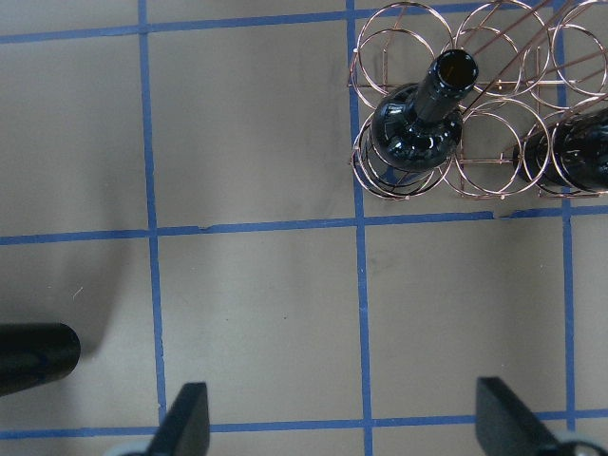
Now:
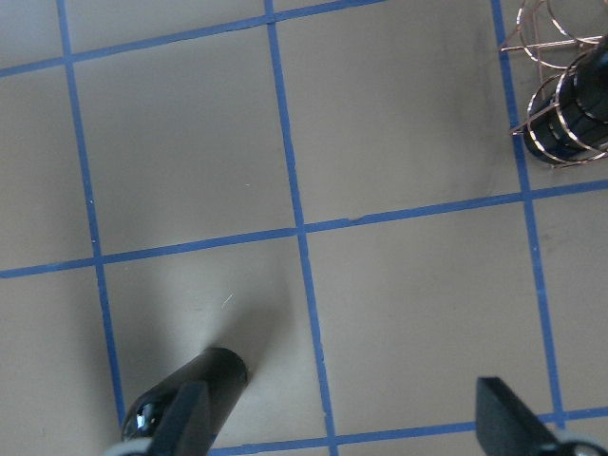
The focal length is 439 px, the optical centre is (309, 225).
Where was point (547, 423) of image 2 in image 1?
[357, 427]
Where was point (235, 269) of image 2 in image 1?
[87, 263]
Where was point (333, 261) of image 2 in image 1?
[180, 264]
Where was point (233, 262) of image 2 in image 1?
[86, 256]
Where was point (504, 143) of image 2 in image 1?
[346, 172]
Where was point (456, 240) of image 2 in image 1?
[294, 256]
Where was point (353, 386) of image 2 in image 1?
[188, 381]
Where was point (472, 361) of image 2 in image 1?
[297, 367]
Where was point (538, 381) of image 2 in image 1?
[353, 390]
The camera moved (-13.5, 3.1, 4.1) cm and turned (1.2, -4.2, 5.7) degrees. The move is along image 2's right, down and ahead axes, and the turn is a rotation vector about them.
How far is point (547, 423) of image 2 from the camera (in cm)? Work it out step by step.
Same point in image 1: (357, 427)
Lens distortion: small
Corrected for the turn = (357, 427) rotated by (-1.2, 4.2, -5.7) degrees = (411, 433)
Disparity in x = 411 - 547 = -136 px
Pixels from centre = 411 - 309 = 102 px
Depth = (focal length × move right - pixels from centre × move ahead) / disparity = (439 × (-13.5) - 102 × 4.1) / (-136) = (-5926.5 - 418.2) / (-136) = -6344.7 / (-136) = 46.7 cm
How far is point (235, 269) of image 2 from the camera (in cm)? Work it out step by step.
Same point in image 1: (87, 263)
Lens distortion: small
Corrected for the turn = (87, 263) rotated by (-1.2, 4.2, -5.7) degrees = (131, 291)
Disparity in x = 131 - 235 = -104 px
Pixels from centre = 131 - 309 = -178 px
Depth = (focal length × move right - pixels from centre × move ahead) / disparity = (439 × (-13.5) - (-178) × 4.1) / (-104) = (-5926.5 - (-729.8)) / (-104) = -5196.7 / (-104) = 50.0 cm
